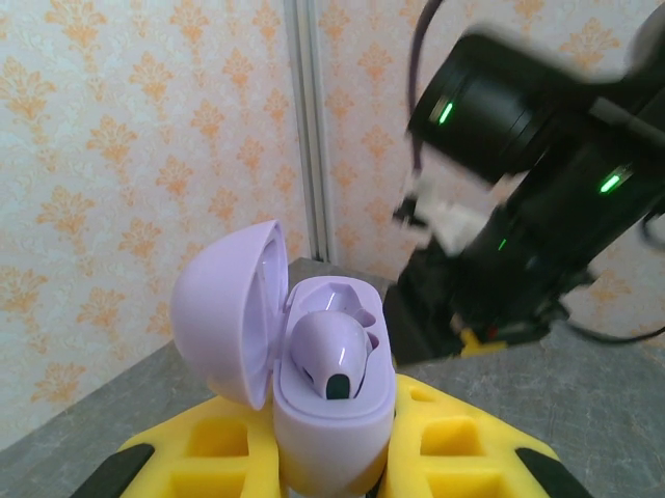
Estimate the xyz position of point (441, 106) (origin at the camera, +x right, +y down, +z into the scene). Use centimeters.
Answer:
(5.8, -7.4, 20.9)

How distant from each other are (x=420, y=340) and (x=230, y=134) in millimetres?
462

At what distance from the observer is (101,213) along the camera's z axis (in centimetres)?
47.3

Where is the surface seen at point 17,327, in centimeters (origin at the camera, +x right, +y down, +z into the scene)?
(-32.5, 8.1, 42.4)

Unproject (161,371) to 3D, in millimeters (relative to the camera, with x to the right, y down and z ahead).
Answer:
(-215, 158, 527)

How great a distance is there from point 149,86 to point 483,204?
488mm

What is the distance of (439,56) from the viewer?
22.48 inches

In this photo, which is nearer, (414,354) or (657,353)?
(414,354)

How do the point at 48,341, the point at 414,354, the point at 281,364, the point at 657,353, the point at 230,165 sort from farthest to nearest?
1. the point at 230,165
2. the point at 657,353
3. the point at 48,341
4. the point at 414,354
5. the point at 281,364

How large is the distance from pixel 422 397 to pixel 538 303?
19.2cm

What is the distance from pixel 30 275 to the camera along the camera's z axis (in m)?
0.425

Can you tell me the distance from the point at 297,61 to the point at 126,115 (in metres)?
0.310

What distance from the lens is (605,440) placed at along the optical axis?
1.275ft

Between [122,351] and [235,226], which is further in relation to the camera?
[235,226]

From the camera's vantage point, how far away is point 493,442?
0.203 feet

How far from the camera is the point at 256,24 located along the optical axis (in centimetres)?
60.3

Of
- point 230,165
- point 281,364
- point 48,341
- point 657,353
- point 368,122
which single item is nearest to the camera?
point 281,364

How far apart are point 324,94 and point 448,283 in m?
0.538

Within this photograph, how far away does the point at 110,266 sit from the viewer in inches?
19.46

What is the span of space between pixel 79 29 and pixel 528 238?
0.472 meters

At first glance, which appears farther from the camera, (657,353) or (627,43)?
(657,353)

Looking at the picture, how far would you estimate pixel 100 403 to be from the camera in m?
0.482

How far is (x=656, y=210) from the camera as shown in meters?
0.191
